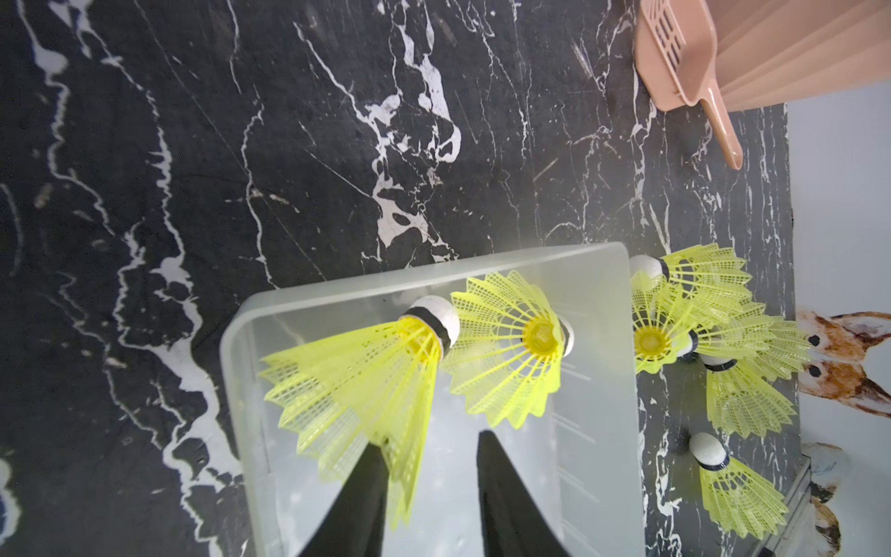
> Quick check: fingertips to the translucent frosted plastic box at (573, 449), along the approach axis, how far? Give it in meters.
0.068 meters.
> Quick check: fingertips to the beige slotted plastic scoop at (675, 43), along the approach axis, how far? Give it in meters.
0.273 meters.
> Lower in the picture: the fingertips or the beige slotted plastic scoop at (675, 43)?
The fingertips.
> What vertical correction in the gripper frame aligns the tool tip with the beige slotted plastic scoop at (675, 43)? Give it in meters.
Up 0.133 meters.
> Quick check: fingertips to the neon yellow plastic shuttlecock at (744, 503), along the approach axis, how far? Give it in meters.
0.102 meters.
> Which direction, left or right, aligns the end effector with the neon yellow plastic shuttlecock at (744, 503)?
Right.
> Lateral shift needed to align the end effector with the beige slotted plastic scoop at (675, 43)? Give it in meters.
Right 0.216 meters.
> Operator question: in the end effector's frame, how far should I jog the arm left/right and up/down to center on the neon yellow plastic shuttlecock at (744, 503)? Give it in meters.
Right 0.283 meters; down 0.218 meters.
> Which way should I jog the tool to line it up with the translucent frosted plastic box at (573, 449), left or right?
Right.
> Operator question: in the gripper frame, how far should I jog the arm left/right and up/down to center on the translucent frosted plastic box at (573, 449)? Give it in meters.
Right 0.089 meters; down 0.098 meters.
